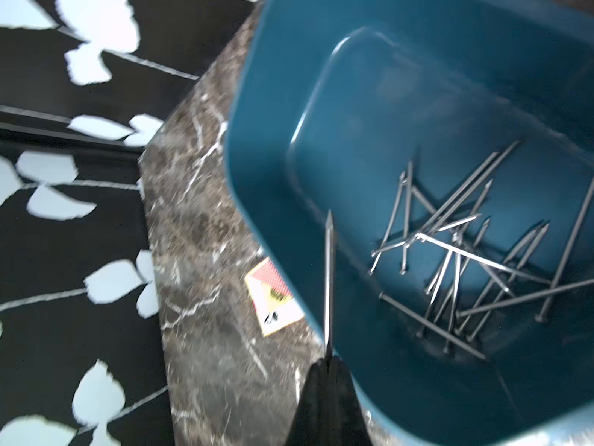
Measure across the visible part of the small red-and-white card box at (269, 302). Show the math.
True span: about 6.8 cm
Edge pixels: (250, 270), (284, 326)
Span in the image = sqrt((284 - 250)^2 + (326 - 270)^2) = 66 px
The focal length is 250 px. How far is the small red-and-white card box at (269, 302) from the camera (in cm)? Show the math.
Depth = focal length * true span / span in the image = 250 * 6.8 / 66 = 25.8 cm
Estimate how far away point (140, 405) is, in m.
0.531
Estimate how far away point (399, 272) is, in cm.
18.2
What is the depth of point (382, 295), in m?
0.188
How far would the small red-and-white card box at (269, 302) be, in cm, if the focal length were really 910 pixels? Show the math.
Depth = focal length * true span / span in the image = 910 * 6.8 / 66 = 93.8 cm
